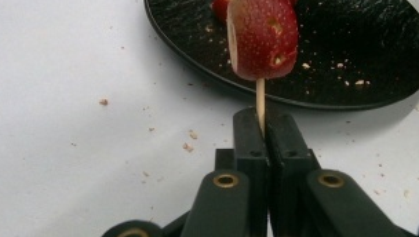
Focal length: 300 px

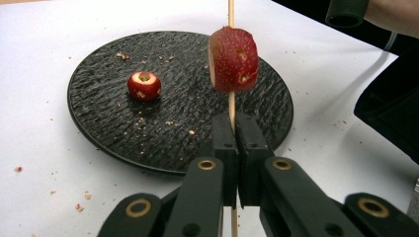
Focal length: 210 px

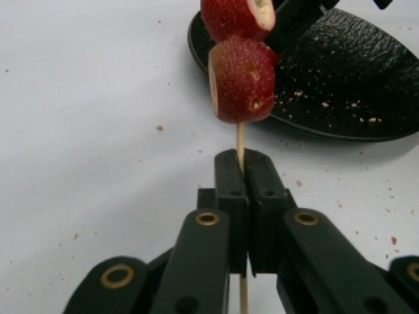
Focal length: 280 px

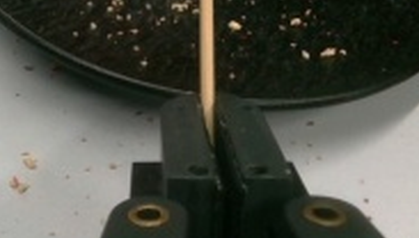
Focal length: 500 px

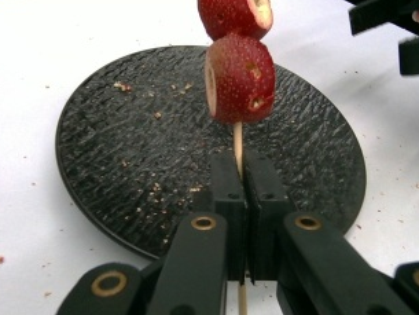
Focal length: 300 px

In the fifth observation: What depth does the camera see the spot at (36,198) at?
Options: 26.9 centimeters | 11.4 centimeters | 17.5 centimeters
17.5 centimeters
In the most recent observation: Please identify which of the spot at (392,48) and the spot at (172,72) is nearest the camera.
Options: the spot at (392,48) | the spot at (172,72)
the spot at (172,72)
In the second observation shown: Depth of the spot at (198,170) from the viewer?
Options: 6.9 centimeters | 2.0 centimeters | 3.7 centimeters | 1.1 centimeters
6.9 centimeters
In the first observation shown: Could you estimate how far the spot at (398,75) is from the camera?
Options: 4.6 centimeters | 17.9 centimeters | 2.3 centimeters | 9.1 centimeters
17.9 centimeters
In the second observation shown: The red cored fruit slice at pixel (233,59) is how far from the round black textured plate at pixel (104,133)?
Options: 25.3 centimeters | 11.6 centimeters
11.6 centimeters
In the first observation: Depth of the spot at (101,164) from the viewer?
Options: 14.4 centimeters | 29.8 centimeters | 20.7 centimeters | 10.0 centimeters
14.4 centimeters
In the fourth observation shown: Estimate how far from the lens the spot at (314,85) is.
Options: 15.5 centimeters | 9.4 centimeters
15.5 centimeters
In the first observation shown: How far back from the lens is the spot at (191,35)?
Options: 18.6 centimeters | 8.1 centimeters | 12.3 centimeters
18.6 centimeters
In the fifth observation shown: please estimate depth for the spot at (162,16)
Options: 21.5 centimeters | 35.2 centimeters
35.2 centimeters
